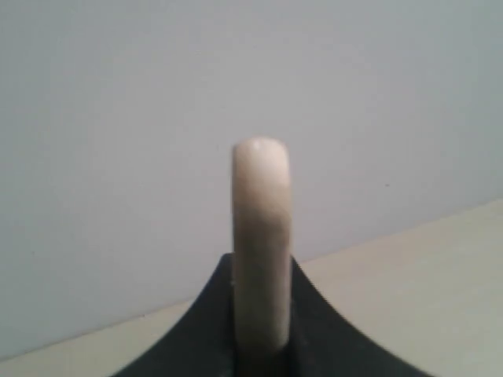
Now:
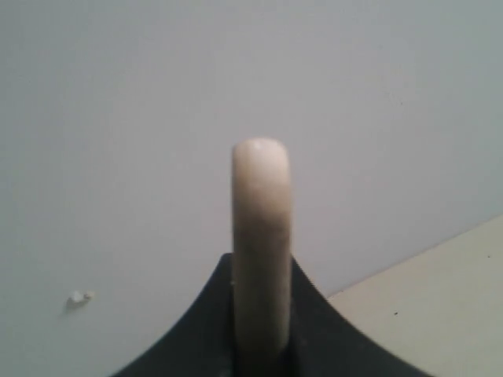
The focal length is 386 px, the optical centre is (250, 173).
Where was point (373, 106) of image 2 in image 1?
[207, 152]
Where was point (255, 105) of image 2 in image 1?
[62, 133]
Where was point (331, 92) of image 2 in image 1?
[160, 131]
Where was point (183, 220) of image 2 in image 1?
out of view
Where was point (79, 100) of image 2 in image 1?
out of view
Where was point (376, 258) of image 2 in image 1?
[193, 288]
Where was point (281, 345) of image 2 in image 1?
on the gripper
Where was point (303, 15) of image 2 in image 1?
[130, 44]
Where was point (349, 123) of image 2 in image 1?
[178, 165]
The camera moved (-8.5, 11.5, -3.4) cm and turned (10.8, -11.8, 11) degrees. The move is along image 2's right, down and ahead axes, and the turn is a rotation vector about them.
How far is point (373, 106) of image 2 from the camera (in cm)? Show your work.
Match in image 1: (207, 152)
Lens distortion: small
Corrected for the turn = (207, 152) rotated by (-10.8, 11.8, -11) degrees = (290, 226)
Disparity in y = 226 - 106 = 120 px
Pixels from centre = 226 - 173 = 53 px
Depth = (focal length * move down - pixels from centre * move ahead) / disparity = (386 * 11.5 - 53 * (-3.4)) / 120 = (4439 - (-180.2)) / 120 = 4619.2 / 120 = 38.5 cm
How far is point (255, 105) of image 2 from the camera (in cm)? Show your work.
Match in image 1: (62, 133)
Lens distortion: small
Corrected for the turn = (62, 133) rotated by (-10.8, 11.8, -11) degrees = (154, 233)
Disparity in y = 233 - 105 = 128 px
Pixels from centre = 233 - 173 = 60 px
Depth = (focal length * move down - pixels from centre * move ahead) / disparity = (386 * 11.5 - 60 * (-3.4)) / 128 = (4439 - (-204)) / 128 = 4643 / 128 = 36.3 cm
